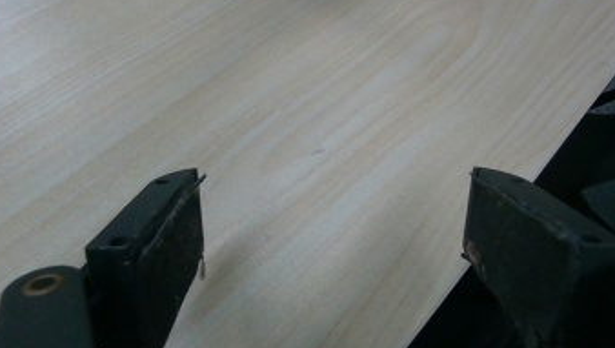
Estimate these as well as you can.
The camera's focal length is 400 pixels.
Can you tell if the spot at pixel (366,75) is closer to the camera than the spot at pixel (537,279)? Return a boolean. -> False
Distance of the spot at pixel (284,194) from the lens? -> Roughly 13.0 centimeters
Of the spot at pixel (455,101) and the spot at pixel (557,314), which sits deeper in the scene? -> The spot at pixel (455,101)
